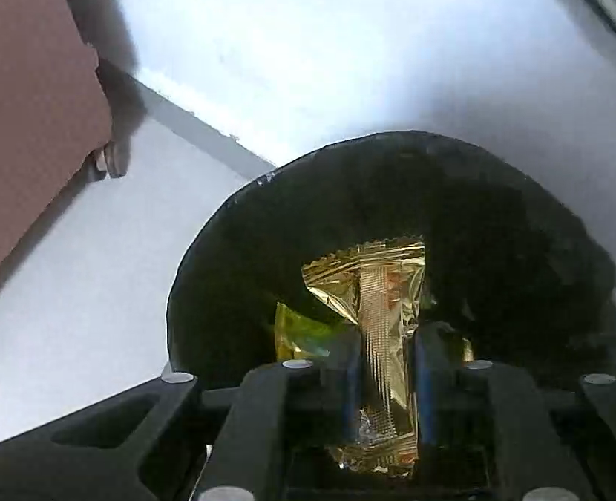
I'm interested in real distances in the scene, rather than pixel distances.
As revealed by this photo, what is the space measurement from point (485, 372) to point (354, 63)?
0.433 meters

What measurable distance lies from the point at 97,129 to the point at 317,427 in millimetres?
726

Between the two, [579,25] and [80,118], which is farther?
[80,118]

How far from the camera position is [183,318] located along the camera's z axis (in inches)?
13.94

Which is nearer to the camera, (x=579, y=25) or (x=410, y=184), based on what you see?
(x=579, y=25)

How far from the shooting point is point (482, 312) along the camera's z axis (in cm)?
46.5

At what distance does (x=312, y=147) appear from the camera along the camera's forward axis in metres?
0.655

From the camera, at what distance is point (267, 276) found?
0.451 m

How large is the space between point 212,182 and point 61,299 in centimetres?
28.2

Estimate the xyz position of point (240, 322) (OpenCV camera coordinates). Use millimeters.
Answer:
(-54, 57, 437)

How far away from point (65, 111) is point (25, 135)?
6.7 cm

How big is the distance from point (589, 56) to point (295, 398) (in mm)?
337

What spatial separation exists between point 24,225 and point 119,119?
0.795 ft

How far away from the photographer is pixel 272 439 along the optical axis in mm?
78

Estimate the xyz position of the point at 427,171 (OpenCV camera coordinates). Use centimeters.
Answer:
(8.8, -5.8, 40.4)

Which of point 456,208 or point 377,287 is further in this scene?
point 456,208

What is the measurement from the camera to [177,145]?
0.829m

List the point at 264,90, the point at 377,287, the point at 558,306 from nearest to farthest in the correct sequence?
the point at 377,287, the point at 558,306, the point at 264,90

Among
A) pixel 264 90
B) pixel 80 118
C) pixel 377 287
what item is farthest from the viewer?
pixel 80 118

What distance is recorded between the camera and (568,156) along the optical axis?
41.7cm

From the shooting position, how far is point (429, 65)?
1.420 ft

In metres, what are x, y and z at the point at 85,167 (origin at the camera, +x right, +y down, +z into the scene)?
(-0.346, -0.121, 0.805)

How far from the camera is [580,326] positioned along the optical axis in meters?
0.366
